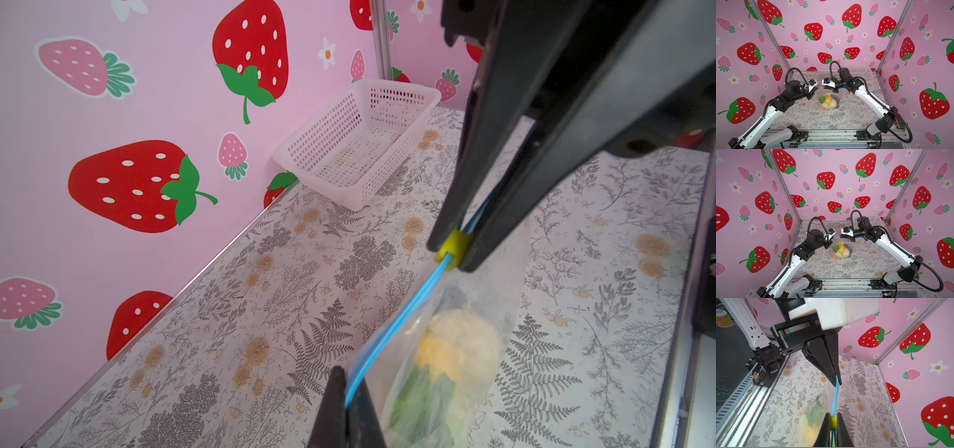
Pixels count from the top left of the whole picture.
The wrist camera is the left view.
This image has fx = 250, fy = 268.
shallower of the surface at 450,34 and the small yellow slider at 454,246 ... the small yellow slider at 454,246
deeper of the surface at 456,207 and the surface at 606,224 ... the surface at 606,224
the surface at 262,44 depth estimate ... 52.8 cm
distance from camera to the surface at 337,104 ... 67.7 cm
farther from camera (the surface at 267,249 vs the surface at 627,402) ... the surface at 267,249
